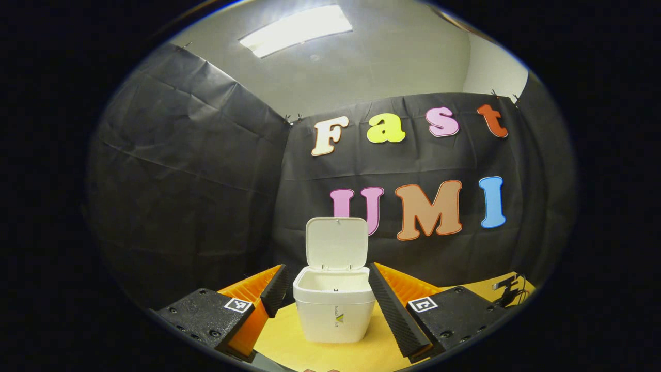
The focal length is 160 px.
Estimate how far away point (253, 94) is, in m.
0.84
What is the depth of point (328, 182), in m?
0.94
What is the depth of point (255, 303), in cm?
7.0
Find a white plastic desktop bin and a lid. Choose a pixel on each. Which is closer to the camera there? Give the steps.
White plastic desktop bin: pixel (333, 296), depth: about 28.0 cm
Lid: pixel (336, 234), depth: about 45.8 cm
Comparison: 28.0 < 45.8
Closer to the camera: white plastic desktop bin
